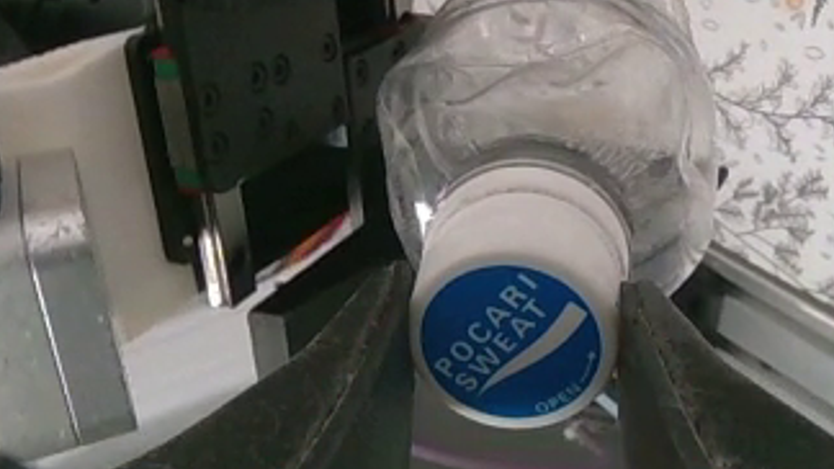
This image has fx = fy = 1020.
Select the object that is smaller in real life: the tiny white cap at x=523, y=264 or the bottle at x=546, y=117. the tiny white cap
For moving the bottle to the tiny white cap at x=523, y=264, state the direction in the image: up or down. down
